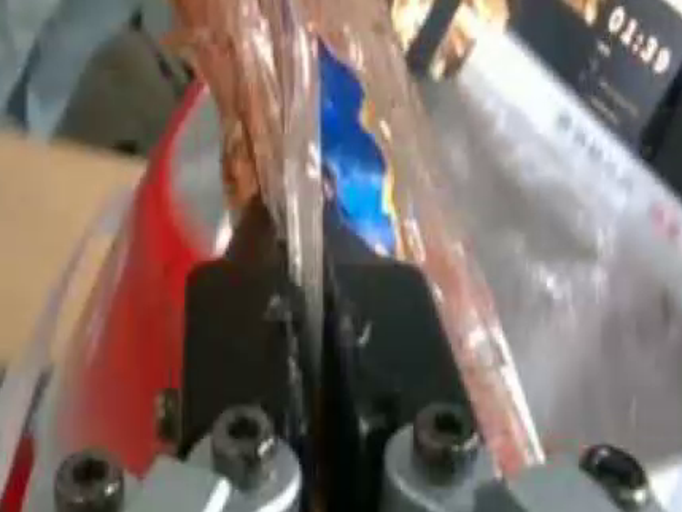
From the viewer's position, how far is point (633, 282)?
19.66 inches

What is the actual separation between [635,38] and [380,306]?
1481mm

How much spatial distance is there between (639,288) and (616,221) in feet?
0.12

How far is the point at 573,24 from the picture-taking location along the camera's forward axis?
1.49 metres

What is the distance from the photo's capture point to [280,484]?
9.6 cm

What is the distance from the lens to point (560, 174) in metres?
0.52

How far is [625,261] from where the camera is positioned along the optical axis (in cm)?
50.6

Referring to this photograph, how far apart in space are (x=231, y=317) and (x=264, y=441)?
23 mm

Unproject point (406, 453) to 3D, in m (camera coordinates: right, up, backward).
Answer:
(0.008, -0.019, -0.101)

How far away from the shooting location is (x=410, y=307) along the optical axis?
12.3 centimetres

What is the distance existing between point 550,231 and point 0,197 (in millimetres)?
458

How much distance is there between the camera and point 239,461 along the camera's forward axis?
0.09 metres

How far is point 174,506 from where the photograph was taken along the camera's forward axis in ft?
0.28

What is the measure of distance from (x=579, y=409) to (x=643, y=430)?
36 mm

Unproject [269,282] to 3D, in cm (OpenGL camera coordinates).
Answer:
(-1.2, -0.3, -12.3)

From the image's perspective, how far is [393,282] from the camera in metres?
0.13

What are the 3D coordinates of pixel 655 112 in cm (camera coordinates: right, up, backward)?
(55.9, 19.6, -148.9)
